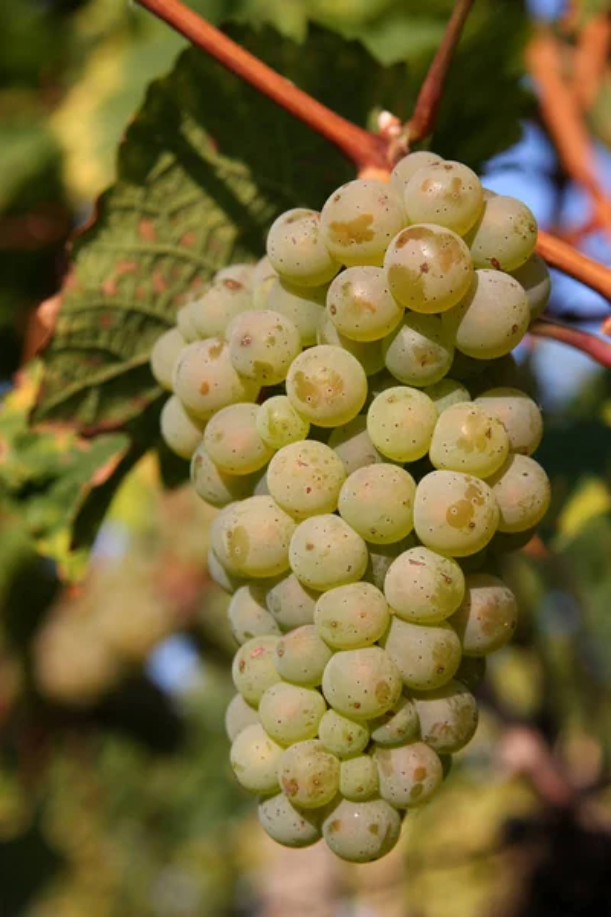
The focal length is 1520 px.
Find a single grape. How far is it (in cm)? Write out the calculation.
Location: (428, 268)
Endpoints: (400, 231), (454, 304)
Size in pixels = √((454 − 400)² + (304 − 231)²) = 91 px
Real size ≈ 1.5 cm
Depth = focal length × real size ÷ size in pixels = 1520 × 1.5 ÷ 91 = 25.1 cm
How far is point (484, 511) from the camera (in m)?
0.26
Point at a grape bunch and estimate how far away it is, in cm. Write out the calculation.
Location: (365, 488)
Endpoints: (335, 848), (408, 158)
Size in pixels = √((408 − 335)² + (848 − 158)²) = 694 px
Real size ≈ 12.2 cm
Depth = focal length × real size ÷ size in pixels = 1520 × 12.2 ÷ 694 = 26.7 cm
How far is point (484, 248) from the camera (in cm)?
26.4
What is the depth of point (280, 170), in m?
0.34
